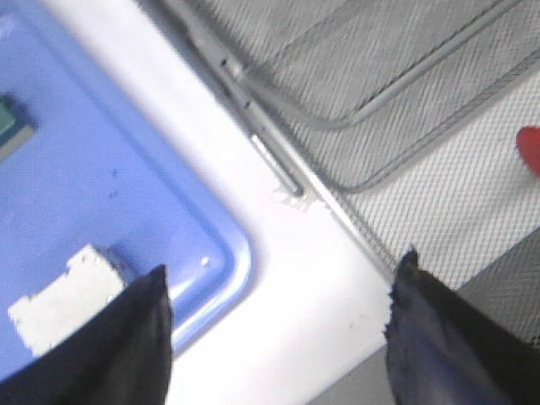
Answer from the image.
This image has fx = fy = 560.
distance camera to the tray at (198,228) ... 0.41 m
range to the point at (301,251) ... 0.41 m
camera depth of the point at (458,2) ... 0.40 m
